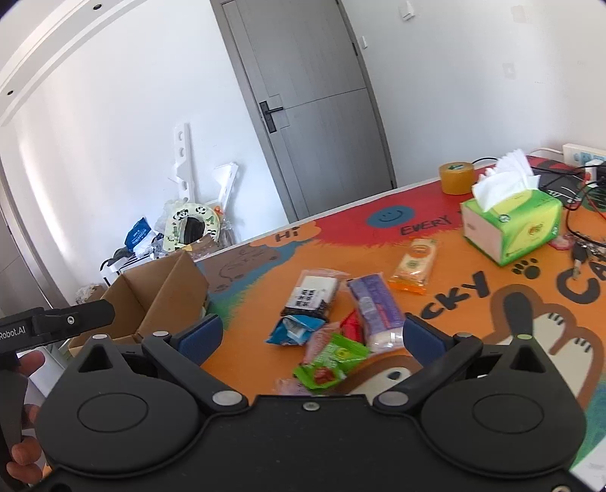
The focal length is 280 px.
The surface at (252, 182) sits 1.94 m from the camera.
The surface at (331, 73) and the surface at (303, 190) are 0.88 m apart.
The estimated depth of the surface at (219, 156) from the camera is 1.84 m.
